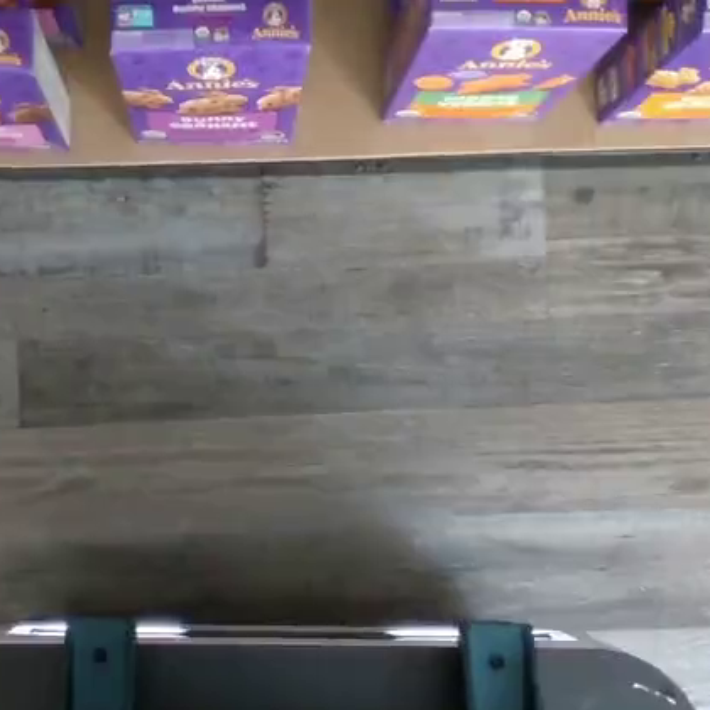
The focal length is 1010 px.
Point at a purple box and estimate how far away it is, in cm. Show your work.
Location: (210, 71)
Opposite edges: (117, 71), (306, 71)
Size in the image = 306 - 117 = 189 px
Real size ~ 13.8 cm
Distance from the camera = focal length * real size / size in the image = 1010 * 13.8 / 189 = 73.7 cm
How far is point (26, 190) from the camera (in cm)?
97.6
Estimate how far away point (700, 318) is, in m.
0.967
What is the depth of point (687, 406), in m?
0.962
